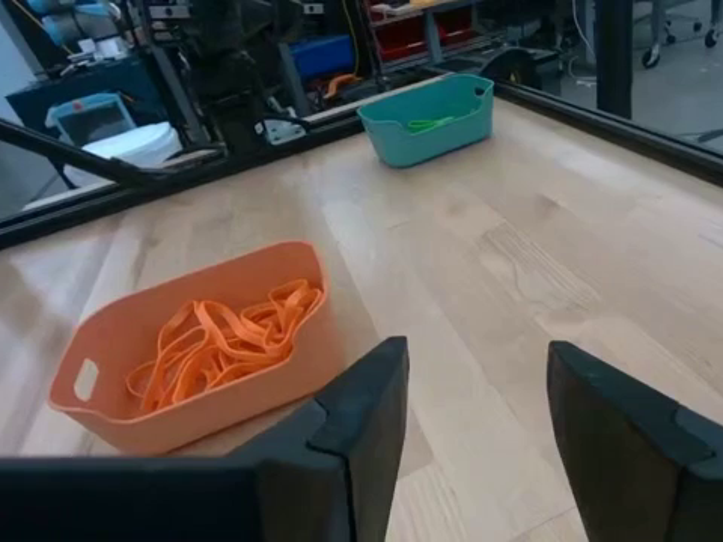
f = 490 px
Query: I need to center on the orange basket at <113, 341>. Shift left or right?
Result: Left
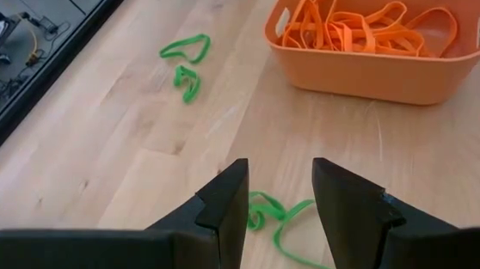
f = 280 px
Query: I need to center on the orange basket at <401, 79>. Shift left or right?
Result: Right
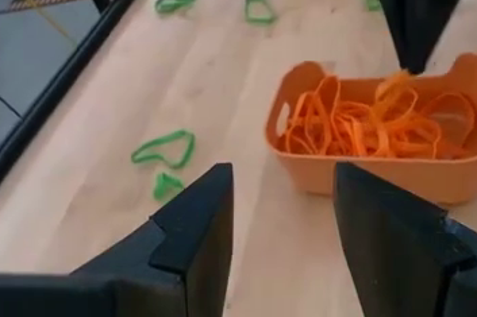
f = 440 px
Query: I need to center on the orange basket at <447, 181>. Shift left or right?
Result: Right
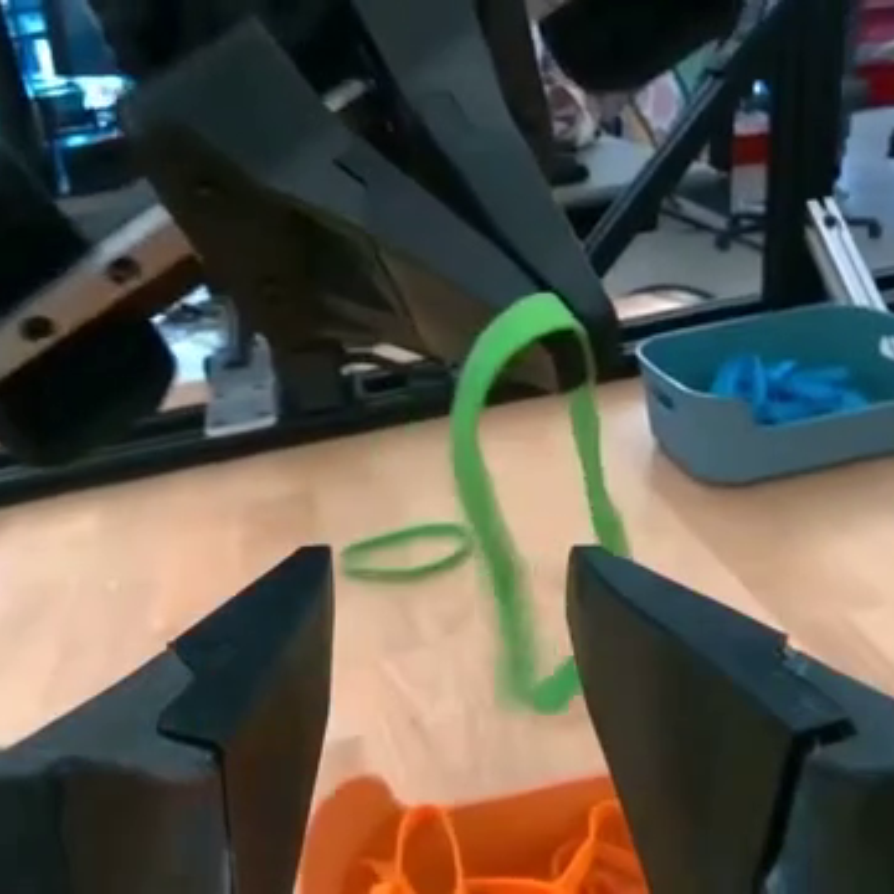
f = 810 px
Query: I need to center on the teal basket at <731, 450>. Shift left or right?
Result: Right
